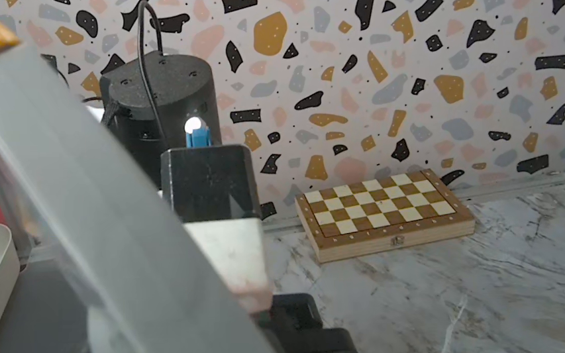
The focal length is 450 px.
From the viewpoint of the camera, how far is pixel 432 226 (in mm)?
766

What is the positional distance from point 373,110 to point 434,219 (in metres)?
0.182

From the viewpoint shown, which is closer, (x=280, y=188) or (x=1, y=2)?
(x=1, y=2)

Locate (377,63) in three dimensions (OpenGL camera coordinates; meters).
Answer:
(0.146, 0.175, -0.763)

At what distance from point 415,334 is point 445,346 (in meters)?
0.033

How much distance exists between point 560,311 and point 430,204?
0.630ft

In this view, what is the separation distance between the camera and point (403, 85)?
0.796m

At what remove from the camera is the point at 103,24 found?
60.9cm

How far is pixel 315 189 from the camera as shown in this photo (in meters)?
0.872

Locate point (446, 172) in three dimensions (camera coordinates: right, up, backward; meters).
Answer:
(0.284, 0.016, -0.917)

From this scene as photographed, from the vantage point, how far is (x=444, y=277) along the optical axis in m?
0.732

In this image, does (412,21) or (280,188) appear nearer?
(412,21)

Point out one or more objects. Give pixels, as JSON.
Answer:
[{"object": "grey nozzle", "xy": [134, 256]}]

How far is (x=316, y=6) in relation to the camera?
68.5 centimetres

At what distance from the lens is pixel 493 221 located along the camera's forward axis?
81.5 centimetres

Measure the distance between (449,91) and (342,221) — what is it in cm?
27.5

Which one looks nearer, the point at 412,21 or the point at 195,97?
the point at 195,97

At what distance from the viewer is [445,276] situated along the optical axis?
2.408ft
